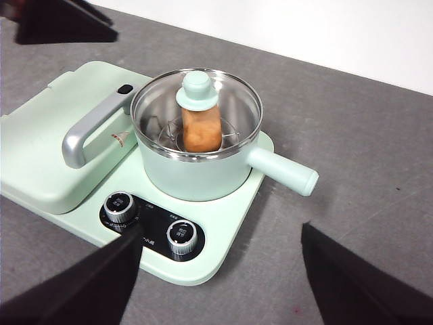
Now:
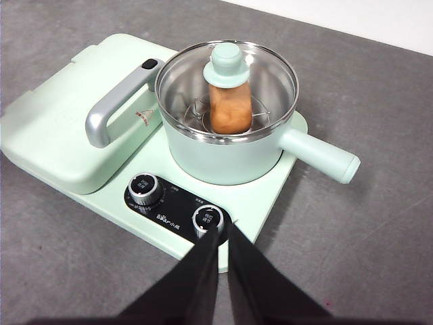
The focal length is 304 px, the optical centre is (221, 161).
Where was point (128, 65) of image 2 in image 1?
[104, 90]
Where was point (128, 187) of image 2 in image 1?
[103, 206]
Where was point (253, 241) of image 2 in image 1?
[225, 253]
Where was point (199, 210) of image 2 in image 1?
[173, 226]
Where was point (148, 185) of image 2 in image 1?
[123, 203]
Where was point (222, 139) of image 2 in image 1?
[195, 157]
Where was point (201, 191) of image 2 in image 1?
[175, 207]
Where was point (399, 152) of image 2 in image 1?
[357, 169]
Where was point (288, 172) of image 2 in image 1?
[257, 188]
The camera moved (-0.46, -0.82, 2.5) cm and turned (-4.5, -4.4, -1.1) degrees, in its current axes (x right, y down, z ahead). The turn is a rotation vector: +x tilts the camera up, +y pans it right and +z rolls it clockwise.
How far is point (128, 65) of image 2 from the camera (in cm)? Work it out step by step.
Match in image 1: (104, 90)
Lens distortion: small
Without the rotation = (104, 90) rotated by (4.5, 4.4, 1.1) degrees = (129, 64)
Shift in x = 129 - 128 = 1 px, too small to triangulate
Depth ≈ 44.8 cm
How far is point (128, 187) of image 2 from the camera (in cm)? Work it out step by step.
Match in image 1: (103, 206)
Lens distortion: small
Without the rotation = (103, 206) rotated by (4.5, 4.4, 1.1) degrees = (129, 179)
Shift in y = 179 - 187 = -8 px, too small to triangulate
Depth ≈ 35.9 cm
